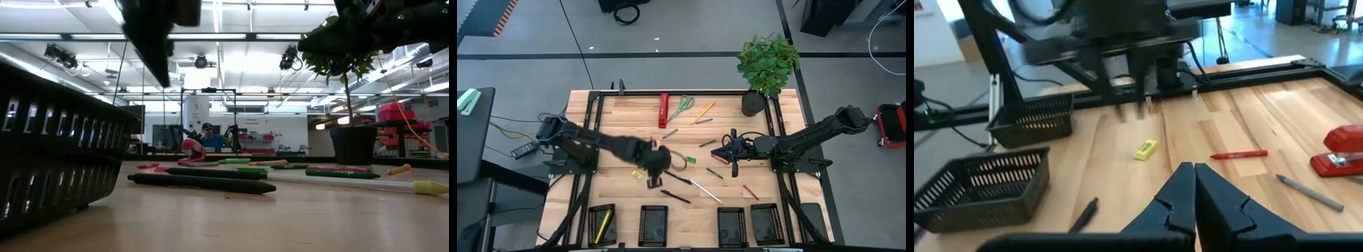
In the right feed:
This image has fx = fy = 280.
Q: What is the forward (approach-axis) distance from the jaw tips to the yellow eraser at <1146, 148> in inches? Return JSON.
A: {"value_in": 13.3}
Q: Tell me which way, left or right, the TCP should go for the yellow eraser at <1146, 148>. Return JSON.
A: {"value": "left"}
